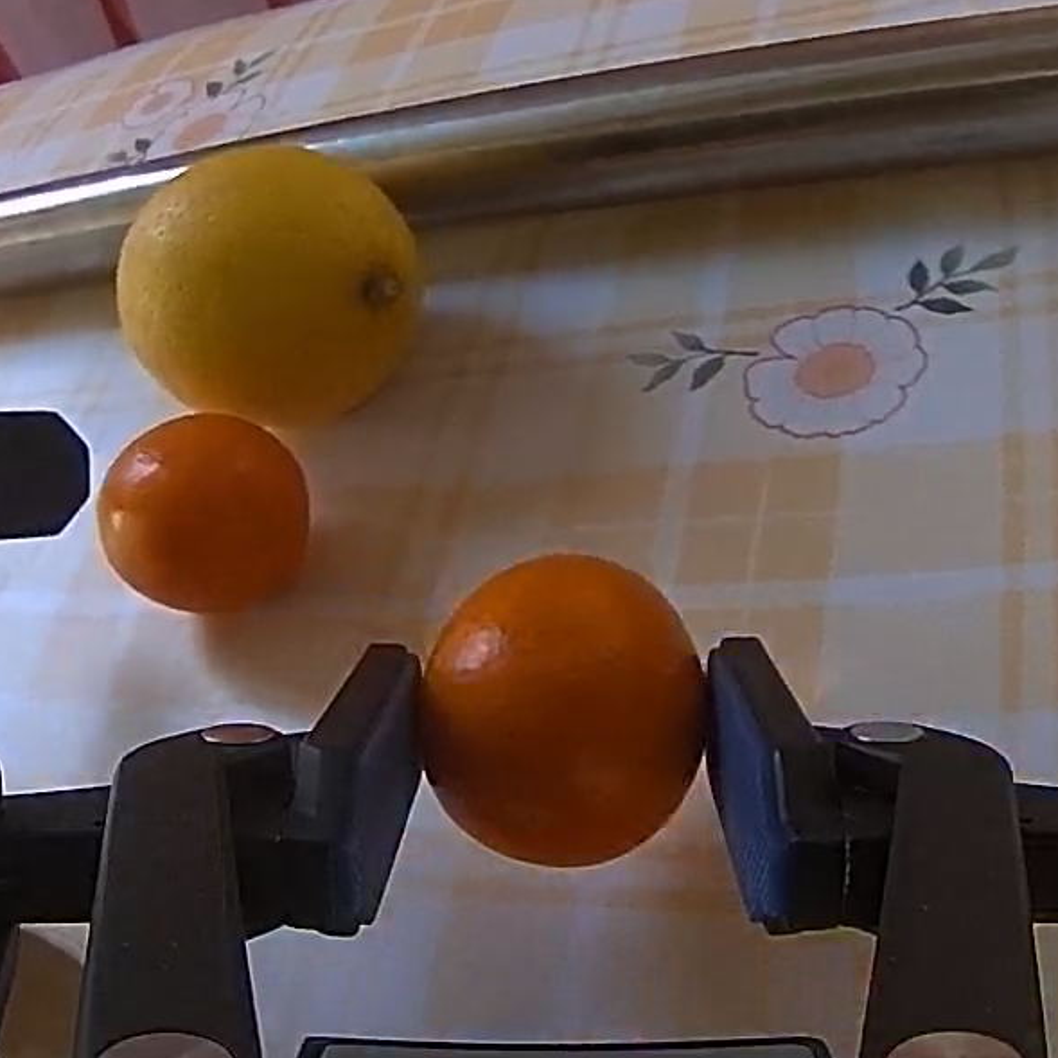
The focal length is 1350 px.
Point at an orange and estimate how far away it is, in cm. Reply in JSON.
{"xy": [559, 714], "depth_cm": 12.5}
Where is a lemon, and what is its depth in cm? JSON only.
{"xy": [270, 291], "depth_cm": 23.4}
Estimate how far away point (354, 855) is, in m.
0.095
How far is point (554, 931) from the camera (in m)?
0.172
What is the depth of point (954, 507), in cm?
19.7
